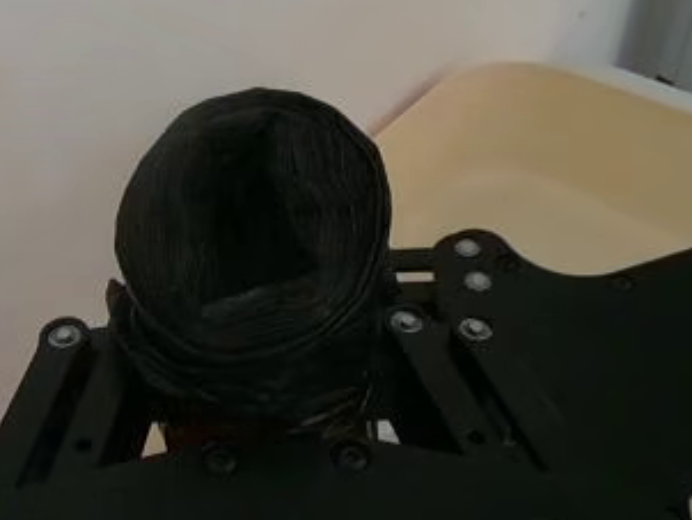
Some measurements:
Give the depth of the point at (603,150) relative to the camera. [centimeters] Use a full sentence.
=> Seen from the camera, the point at (603,150) lies at a depth of 51.0 cm.
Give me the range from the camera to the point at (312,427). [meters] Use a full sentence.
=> The point at (312,427) has a depth from the camera of 0.146 m.
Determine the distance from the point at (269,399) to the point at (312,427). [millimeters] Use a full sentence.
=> Between the point at (269,399) and the point at (312,427), the distance is 9 mm.
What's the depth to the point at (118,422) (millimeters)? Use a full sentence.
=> Seen from the camera, the point at (118,422) lies at a depth of 142 mm.
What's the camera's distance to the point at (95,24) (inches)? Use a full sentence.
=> Measured from the camera, the point at (95,24) is 10.8 in away.
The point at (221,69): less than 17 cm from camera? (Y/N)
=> N
